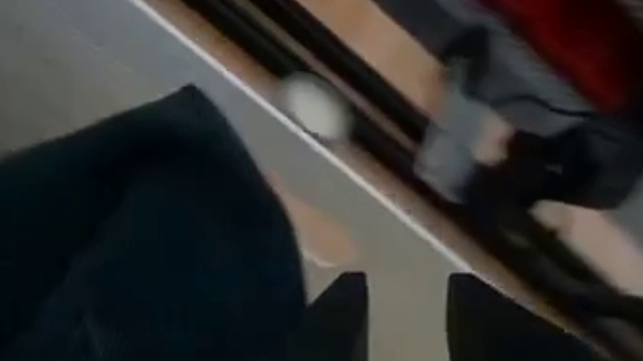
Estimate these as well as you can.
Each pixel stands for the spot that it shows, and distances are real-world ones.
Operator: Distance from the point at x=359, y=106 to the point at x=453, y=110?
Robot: Estimated: 4.6 inches.
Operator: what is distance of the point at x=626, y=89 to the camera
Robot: Estimated at 70.9 inches.
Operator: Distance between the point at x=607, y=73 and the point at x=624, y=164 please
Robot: Close to 57.8 inches.
